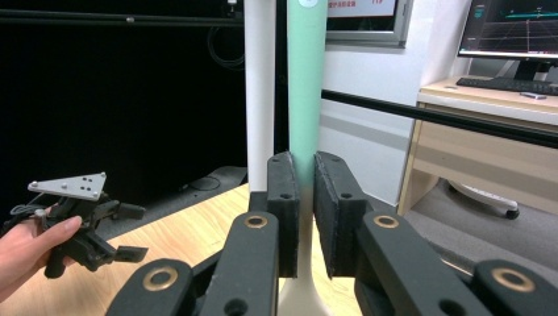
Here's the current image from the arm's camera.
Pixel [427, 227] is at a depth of 1.62 m.
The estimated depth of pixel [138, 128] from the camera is 1.48 m.
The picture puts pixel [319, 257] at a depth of 0.53 m.
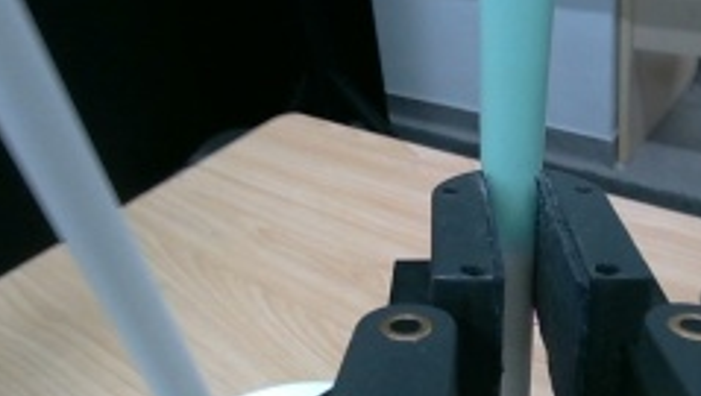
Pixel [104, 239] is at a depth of 0.22 m.
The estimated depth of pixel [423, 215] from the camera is 0.56 m.
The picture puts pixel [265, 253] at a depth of 0.56 m.
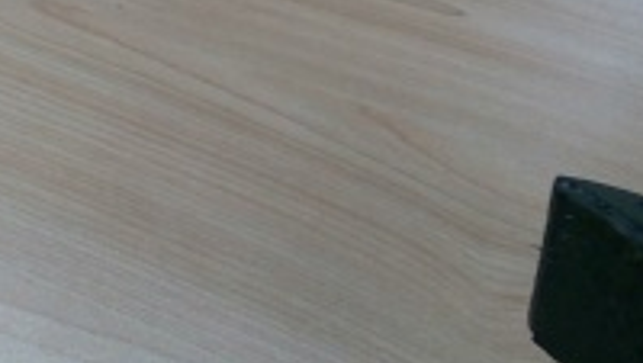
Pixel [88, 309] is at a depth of 0.18 m.
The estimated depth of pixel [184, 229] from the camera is 0.20 m.
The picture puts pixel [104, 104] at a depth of 0.21 m.
